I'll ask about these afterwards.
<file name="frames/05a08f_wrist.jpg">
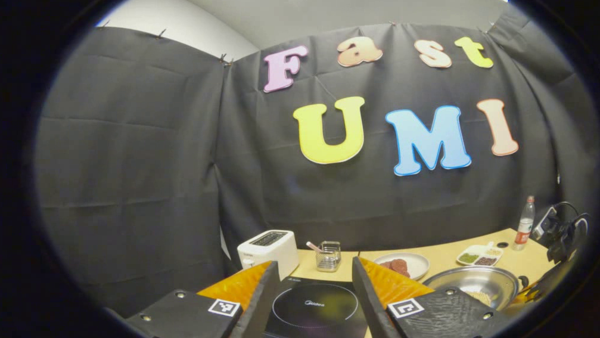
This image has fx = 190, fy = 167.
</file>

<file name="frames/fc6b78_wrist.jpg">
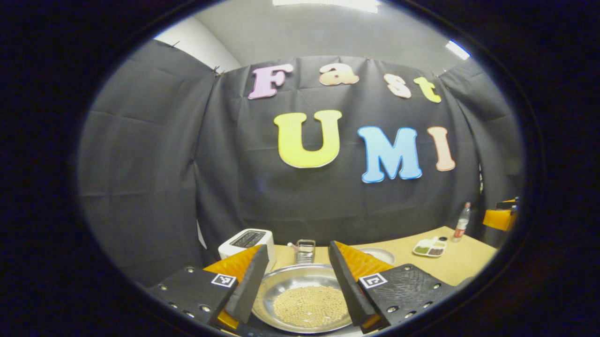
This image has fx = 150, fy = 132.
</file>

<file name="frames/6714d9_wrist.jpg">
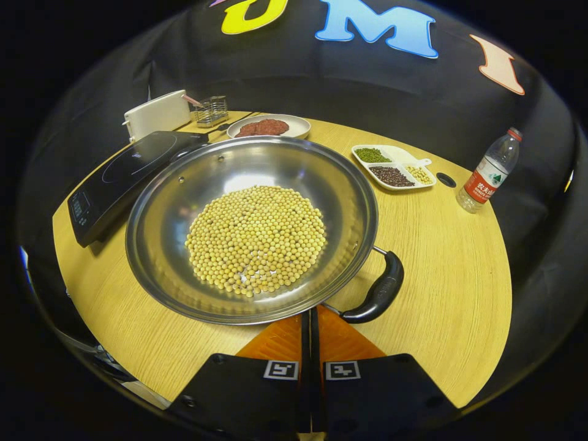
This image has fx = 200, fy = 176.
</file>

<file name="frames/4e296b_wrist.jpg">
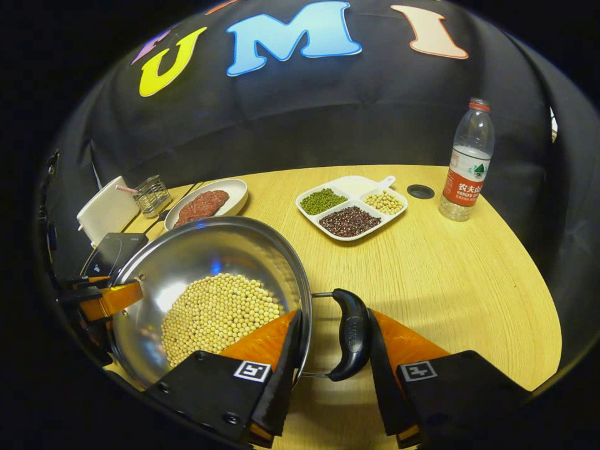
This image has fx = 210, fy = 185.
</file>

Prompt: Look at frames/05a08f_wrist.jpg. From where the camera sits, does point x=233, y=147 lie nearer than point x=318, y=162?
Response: Nope

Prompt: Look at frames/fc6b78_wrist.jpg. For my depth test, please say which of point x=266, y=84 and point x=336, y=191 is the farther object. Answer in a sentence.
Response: Seen from the camera, of point x=266, y=84 and point x=336, y=191 the further one is point x=266, y=84.

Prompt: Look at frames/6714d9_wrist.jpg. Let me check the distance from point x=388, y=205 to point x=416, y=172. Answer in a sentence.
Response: The distance separating point x=388, y=205 and point x=416, y=172 is roughly 14.9 cm.

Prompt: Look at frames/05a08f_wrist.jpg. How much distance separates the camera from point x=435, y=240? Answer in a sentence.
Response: Measured from the camera, point x=435, y=240 is 64.3 cm away.

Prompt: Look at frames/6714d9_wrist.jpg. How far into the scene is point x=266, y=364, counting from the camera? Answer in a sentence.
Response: The range from the camera to point x=266, y=364 is 6.4 cm.

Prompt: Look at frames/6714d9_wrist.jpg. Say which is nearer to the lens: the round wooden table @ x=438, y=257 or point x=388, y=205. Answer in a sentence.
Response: Of the round wooden table @ x=438, y=257 and point x=388, y=205, the camera is closer to the round wooden table @ x=438, y=257.

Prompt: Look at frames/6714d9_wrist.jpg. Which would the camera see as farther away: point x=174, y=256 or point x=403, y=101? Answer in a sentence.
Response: Given point x=174, y=256 and point x=403, y=101, the farther one from the lens is point x=403, y=101.

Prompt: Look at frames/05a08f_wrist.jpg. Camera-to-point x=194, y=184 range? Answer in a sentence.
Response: Relative to the camera, point x=194, y=184 sits at a depth of 90.0 cm.

